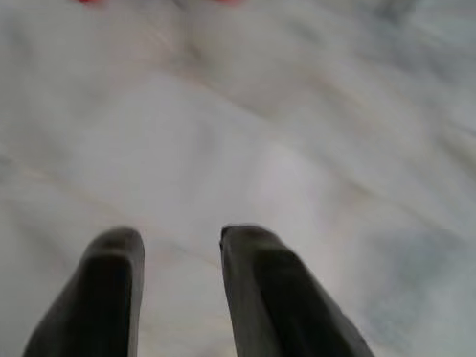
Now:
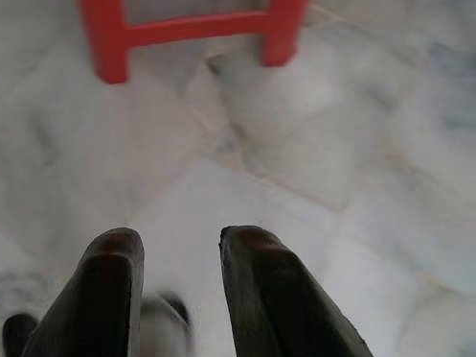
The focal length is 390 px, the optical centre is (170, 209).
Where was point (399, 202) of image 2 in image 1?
[326, 116]
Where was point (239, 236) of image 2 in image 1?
on the gripper
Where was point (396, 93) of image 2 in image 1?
[326, 35]
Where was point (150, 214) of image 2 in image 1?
[111, 111]
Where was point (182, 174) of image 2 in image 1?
[141, 80]
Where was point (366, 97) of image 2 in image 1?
[301, 34]
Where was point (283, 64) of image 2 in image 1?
[233, 2]
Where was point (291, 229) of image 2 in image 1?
[233, 132]
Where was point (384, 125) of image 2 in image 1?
[315, 56]
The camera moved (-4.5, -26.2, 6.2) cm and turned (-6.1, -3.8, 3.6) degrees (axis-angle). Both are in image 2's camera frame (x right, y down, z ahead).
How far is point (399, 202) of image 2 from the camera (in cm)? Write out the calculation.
In image 1: (326, 116)
Lens distortion: small
Corrected for the turn = (326, 116) rotated by (6.1, 3.8, -3.6) degrees = (355, 56)
Disparity in y = 56 − 202 = -146 px
Pixels from centre = 56 − 209 = -153 px
Depth = (focal length × move down − pixels from centre × move ahead) / disparity = (390 × (-26.2) − (-153) × 6.2) / (-146) = (-10218 − (-948.6)) / (-146) = -9269.4 / (-146) = 63.5 cm
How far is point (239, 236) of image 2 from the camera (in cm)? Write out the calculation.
In image 1: it moves with the camera, so can't triangulate
Depth by eye ≈ 8.5 cm
